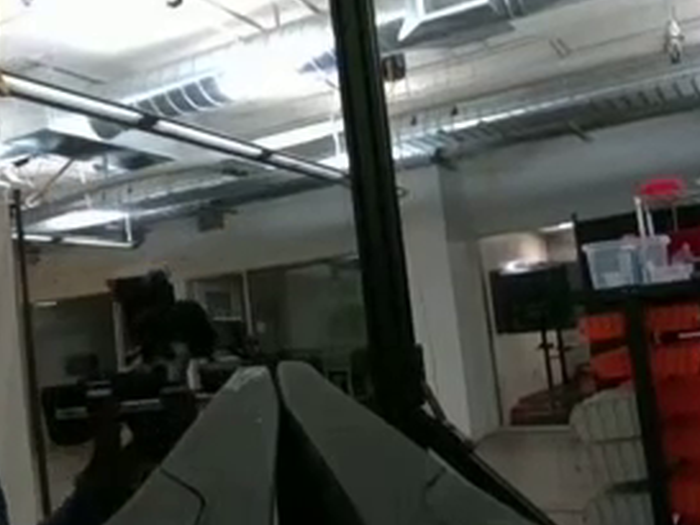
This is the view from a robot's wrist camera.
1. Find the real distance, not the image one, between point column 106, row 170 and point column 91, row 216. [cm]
30.0 centimetres
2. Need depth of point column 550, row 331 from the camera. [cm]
504.5 centimetres
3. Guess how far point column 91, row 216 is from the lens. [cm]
495.2 centimetres
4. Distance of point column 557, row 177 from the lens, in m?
5.258 metres
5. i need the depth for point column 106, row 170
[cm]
496.3 centimetres
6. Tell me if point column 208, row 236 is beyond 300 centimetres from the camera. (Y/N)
Y
